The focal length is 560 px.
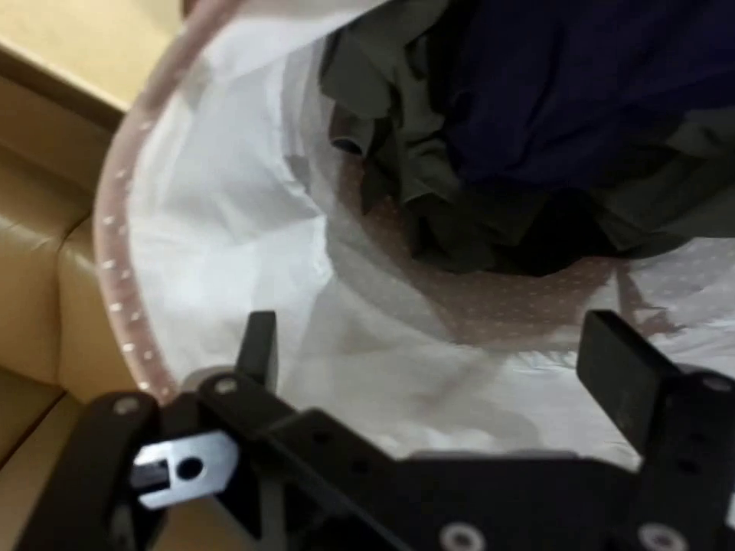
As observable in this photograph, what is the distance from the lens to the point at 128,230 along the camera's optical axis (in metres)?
0.249

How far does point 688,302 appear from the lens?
44.5 centimetres

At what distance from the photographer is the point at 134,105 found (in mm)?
209

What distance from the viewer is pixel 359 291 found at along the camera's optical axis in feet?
1.548

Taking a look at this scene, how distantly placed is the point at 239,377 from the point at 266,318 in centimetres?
3.6

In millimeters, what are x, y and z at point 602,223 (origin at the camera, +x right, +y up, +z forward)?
(196, 44, 488)

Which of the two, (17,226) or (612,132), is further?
(17,226)

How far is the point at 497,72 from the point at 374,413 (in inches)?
9.74

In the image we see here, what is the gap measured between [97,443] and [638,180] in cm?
45.6

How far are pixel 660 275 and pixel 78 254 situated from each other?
2.952 feet

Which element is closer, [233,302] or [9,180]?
[233,302]

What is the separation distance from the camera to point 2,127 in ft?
3.521

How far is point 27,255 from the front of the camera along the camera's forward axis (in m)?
0.985

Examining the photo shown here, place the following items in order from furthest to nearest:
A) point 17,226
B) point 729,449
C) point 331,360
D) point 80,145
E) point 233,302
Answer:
point 80,145 → point 17,226 → point 331,360 → point 233,302 → point 729,449

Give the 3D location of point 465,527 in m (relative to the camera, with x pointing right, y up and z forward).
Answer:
(0.012, -0.032, 0.071)

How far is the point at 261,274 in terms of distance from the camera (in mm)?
387

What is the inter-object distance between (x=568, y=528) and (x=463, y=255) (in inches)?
17.11

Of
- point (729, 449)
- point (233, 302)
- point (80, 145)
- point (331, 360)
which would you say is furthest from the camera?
point (80, 145)

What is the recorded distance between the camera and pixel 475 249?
0.508 meters

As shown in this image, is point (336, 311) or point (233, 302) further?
point (336, 311)

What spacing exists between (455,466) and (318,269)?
36.5 centimetres

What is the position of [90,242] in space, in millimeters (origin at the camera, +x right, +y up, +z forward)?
(-497, 59, 975)

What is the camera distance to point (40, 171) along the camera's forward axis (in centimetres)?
102.5
